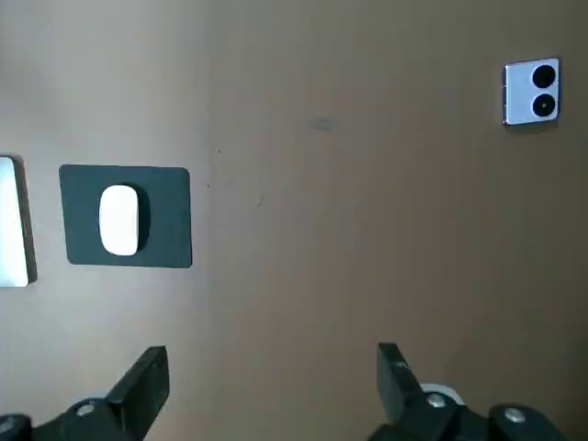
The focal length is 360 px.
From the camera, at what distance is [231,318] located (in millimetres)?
600

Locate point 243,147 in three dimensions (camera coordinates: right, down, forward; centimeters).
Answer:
(-8.0, -11.5, 54.8)

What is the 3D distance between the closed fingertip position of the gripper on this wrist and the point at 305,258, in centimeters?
42.4

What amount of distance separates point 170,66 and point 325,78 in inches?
9.13

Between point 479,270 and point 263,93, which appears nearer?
point 263,93

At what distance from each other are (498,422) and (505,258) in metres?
0.560

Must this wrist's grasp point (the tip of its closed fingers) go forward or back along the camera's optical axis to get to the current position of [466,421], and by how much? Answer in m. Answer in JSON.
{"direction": "back", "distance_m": 0.064}

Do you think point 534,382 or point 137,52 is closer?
point 137,52

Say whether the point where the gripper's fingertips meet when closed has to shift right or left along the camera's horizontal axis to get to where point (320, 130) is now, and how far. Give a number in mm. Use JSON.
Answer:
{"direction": "right", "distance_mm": 47}

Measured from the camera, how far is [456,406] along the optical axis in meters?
0.095

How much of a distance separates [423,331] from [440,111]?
1.171 ft

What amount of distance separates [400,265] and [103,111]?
0.524 metres

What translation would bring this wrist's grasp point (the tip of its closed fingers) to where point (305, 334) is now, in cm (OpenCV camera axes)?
(2.6, 13.7, 44.8)

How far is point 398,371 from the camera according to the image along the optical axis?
0.117m

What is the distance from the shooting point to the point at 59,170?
558 mm

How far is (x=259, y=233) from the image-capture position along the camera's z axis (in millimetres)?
573

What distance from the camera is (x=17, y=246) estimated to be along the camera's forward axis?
1.900ft

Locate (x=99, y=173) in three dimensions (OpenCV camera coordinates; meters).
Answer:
(-0.308, -0.077, 0.558)

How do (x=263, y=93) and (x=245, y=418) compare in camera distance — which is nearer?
(x=263, y=93)

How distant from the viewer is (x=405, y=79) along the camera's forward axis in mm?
525

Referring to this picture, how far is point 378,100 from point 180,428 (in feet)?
2.162

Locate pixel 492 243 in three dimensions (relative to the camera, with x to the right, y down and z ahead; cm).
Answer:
(31.8, 3.5, 56.9)

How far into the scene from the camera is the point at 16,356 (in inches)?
24.38

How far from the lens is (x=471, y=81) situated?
0.524 m

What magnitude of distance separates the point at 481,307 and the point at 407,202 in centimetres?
22.1
